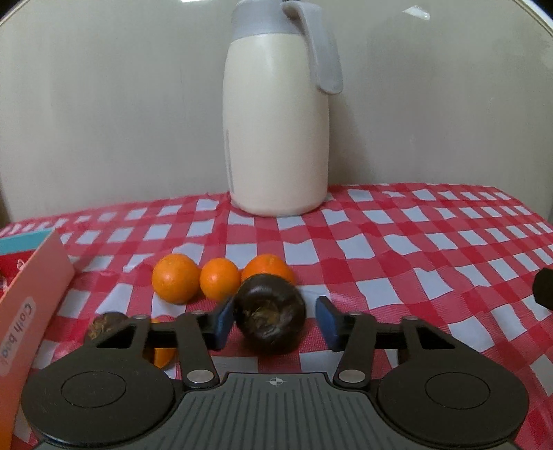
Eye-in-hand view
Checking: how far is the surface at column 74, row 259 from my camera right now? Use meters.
0.239 meters
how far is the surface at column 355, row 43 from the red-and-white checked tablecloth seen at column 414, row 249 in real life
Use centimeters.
32.2 centimeters
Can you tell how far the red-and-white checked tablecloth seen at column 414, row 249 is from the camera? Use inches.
9.2 inches
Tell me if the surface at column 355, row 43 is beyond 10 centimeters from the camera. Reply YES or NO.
YES
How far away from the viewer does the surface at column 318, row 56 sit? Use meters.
0.177 meters
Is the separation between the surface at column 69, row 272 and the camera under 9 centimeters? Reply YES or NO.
NO
